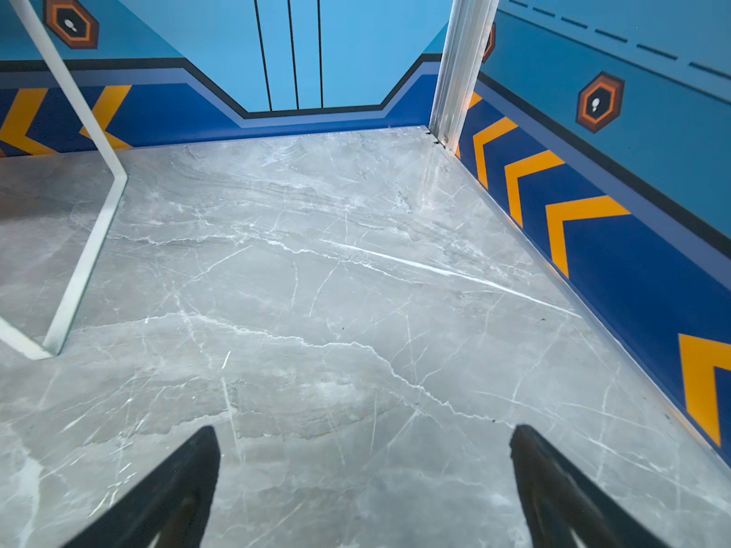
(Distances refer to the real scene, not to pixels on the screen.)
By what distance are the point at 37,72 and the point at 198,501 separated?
0.478m

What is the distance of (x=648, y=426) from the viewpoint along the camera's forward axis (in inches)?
8.06

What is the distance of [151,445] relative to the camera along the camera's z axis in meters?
0.178

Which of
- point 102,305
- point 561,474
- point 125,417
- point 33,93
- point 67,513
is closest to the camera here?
point 561,474

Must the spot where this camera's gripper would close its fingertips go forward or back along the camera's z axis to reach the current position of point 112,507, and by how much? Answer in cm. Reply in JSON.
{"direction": "back", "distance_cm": 2.9}

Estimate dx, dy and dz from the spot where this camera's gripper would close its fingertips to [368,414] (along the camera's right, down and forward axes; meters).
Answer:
(0.003, 0.035, 0.101)

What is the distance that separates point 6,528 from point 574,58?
51.1 cm

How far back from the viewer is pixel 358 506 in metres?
0.168

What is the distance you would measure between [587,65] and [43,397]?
0.488m

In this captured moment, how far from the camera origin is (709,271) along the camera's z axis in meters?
0.228

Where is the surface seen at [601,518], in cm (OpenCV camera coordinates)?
(4.6, 4.5, 6.2)

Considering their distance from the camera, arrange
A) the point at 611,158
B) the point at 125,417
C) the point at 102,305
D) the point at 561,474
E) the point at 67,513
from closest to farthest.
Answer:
1. the point at 561,474
2. the point at 67,513
3. the point at 125,417
4. the point at 102,305
5. the point at 611,158

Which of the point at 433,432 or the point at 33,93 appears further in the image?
the point at 33,93

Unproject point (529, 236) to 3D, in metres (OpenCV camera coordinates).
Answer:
(0.206, -0.044, 0.387)

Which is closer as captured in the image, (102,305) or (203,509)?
(203,509)

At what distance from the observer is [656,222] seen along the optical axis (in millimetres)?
254

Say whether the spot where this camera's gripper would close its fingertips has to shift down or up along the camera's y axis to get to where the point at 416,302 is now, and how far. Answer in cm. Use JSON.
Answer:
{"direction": "up", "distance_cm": 2.6}

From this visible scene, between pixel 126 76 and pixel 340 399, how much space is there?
0.422 metres

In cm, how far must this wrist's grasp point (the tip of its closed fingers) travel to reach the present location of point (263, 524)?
10.9

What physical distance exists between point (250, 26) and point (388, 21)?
0.569 ft

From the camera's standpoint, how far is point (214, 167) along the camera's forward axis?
355 mm

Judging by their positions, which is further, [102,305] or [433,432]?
[102,305]

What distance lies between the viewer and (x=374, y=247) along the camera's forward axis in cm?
29.0

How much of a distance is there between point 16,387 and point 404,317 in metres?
0.254

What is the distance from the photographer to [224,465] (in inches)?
6.89

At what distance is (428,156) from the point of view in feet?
1.324

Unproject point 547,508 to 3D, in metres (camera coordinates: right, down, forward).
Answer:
(0.047, 0.056, 0.081)
